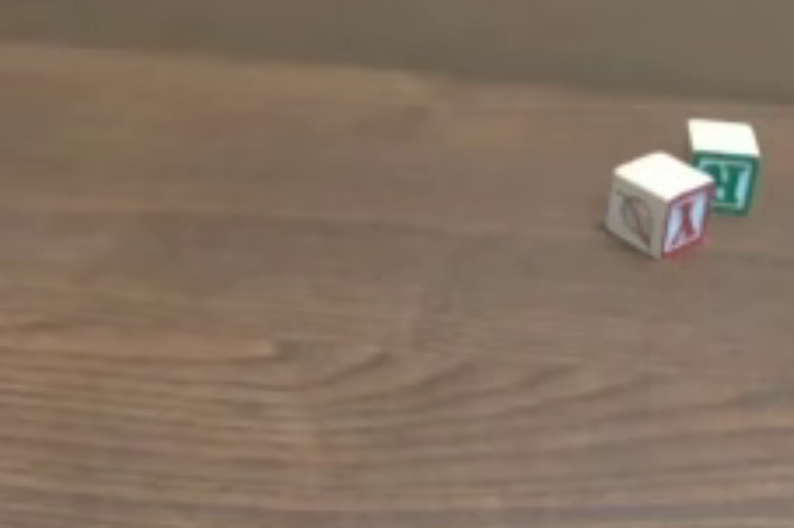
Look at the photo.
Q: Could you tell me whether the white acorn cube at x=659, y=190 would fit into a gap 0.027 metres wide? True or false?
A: false
